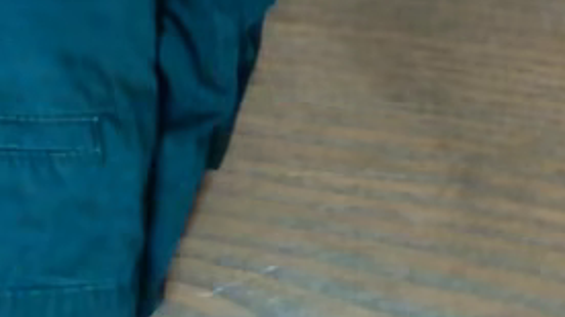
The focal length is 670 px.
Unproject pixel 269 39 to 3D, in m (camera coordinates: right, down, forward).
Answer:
(-0.005, -0.056, 0.330)

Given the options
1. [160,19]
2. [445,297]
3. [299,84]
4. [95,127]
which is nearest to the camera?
[95,127]

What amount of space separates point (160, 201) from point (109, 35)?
68 millimetres

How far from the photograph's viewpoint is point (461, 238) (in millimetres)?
306

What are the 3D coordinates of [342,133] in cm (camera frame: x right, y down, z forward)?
(3.0, -1.2, 32.0)

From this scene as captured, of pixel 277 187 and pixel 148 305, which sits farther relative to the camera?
pixel 277 187

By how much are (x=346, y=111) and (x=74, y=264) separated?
0.137 m

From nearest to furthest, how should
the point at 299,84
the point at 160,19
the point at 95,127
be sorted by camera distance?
1. the point at 95,127
2. the point at 160,19
3. the point at 299,84

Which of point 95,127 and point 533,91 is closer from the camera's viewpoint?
point 95,127

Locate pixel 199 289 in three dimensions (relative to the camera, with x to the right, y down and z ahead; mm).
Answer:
(-37, 62, 321)

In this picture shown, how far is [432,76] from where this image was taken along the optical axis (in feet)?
1.038

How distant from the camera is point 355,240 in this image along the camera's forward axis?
31.3cm

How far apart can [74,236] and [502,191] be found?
7.29 inches

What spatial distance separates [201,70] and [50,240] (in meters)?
0.089

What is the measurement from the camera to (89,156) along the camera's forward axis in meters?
0.259

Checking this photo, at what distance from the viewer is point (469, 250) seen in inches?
12.00

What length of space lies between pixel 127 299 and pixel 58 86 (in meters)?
0.082

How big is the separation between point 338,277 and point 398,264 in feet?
0.094

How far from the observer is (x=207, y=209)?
325mm

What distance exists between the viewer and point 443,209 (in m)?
0.309

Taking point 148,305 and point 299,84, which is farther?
point 299,84

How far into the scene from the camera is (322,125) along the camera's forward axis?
0.322m

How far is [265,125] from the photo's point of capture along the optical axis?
325 mm
